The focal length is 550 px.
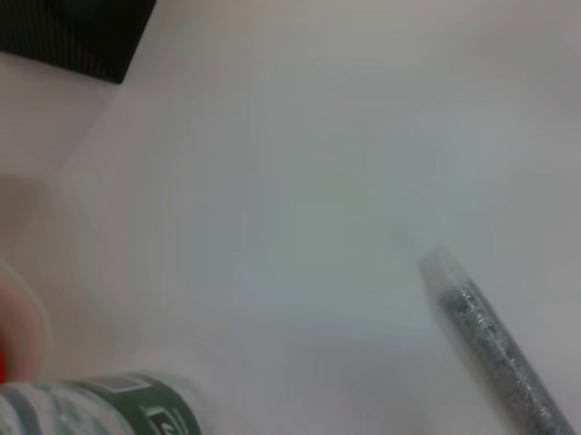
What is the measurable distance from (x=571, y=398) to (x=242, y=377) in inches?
4.82

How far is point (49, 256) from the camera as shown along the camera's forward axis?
0.244 m

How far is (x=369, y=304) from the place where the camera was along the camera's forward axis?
221mm

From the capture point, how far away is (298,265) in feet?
0.749

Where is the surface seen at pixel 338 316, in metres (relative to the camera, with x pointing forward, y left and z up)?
(0.221, -0.022, -0.039)

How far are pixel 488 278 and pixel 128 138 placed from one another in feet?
0.546

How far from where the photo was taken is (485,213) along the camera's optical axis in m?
0.223

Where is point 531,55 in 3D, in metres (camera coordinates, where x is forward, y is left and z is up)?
(0.237, -0.105, 0.070)

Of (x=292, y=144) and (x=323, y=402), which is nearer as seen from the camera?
(x=323, y=402)

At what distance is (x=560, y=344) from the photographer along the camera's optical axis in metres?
0.208

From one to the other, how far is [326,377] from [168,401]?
64mm

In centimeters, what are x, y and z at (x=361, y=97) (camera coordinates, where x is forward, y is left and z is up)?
(24.3, -3.4, 5.4)

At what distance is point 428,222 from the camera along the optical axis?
8.88 inches

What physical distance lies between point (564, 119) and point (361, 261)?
10.1cm

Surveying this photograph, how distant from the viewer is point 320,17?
0.837ft

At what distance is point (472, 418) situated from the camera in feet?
0.675

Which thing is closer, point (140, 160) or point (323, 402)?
point (323, 402)

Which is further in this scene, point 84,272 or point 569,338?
point 84,272

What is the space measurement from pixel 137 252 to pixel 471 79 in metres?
0.161

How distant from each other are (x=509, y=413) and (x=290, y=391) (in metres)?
0.080

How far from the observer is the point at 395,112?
9.41 inches
